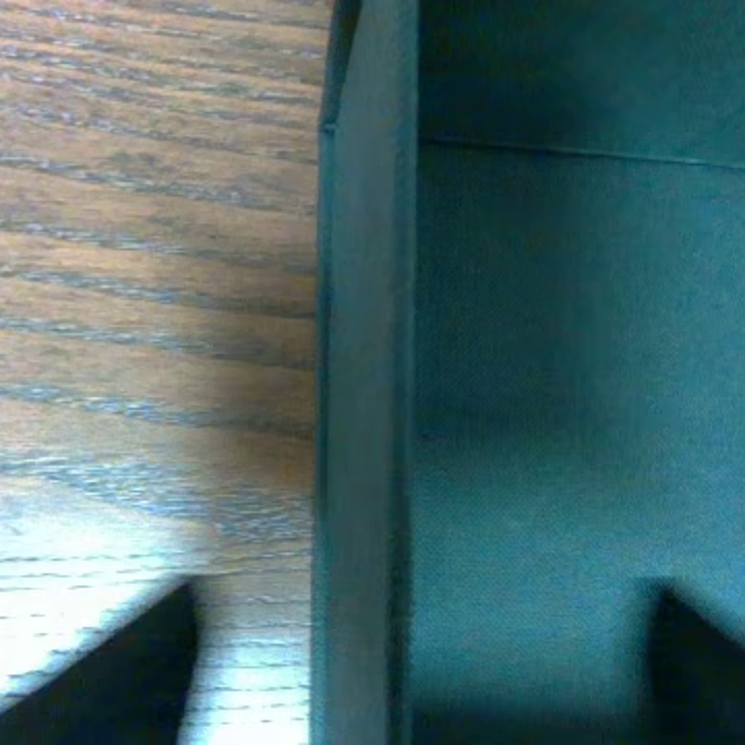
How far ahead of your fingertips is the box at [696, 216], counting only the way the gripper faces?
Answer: 89 millimetres in the pointing direction.
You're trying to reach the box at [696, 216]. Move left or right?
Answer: Right, judging by the image.
